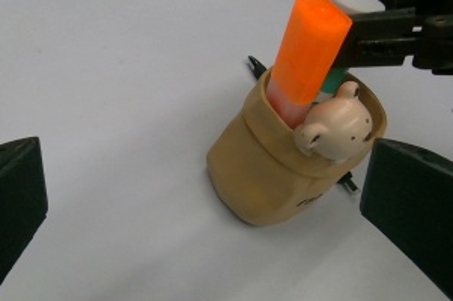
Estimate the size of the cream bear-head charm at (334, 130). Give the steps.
Physical size ≈ 3.1 cm
Edge pixels: (305, 154), (364, 107)
Size in pixels = √((364 - 305)² + (154 - 107)²) = 75 px
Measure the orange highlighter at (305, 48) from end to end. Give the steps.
Physical size ≈ 5.2 cm
Edge pixels: (276, 110), (328, 0)
Size in pixels = √((328 - 276)² + (110 - 0)²) = 122 px
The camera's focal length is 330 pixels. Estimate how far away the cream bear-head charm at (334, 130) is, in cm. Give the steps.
Distance = focal length · physical size / size in pixels = 330 · 3.1 / 75 = 13.6 cm
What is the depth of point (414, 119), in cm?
31.3
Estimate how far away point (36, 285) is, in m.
0.163
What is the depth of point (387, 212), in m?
0.082
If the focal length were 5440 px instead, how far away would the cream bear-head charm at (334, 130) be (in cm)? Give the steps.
Distance = focal length · physical size / size in pixels = 5440 · 3.1 / 75 = 224.9 cm
